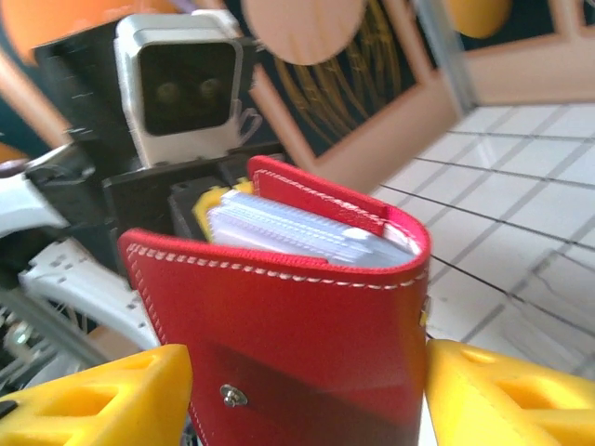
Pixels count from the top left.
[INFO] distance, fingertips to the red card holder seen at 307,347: 0.014 m
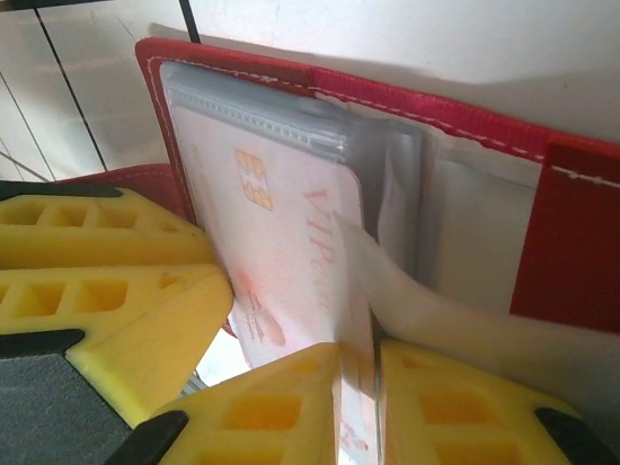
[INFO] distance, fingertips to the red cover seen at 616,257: 0.057 m
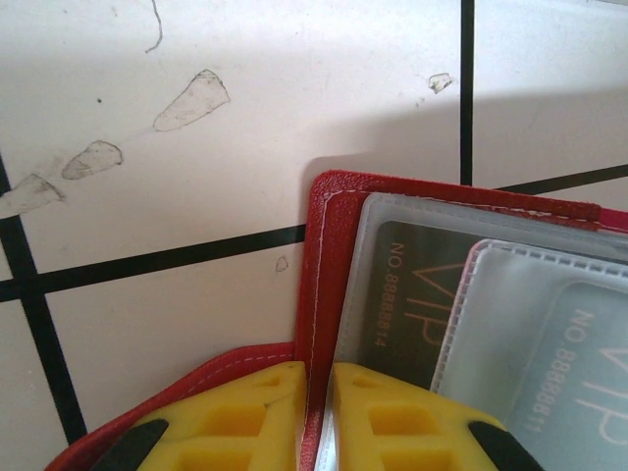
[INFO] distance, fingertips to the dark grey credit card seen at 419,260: 0.039 m
